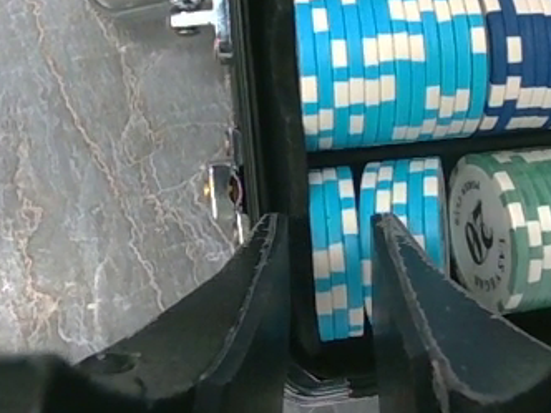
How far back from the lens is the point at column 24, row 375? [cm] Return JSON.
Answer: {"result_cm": 3.6}
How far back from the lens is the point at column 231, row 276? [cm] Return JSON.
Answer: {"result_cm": 10.7}
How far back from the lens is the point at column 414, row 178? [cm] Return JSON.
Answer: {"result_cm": 16.2}
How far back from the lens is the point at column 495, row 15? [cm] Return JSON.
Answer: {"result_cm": 15.1}
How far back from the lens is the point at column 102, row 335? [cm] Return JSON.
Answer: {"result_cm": 19.5}
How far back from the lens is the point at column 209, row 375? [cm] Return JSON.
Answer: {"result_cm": 6.9}
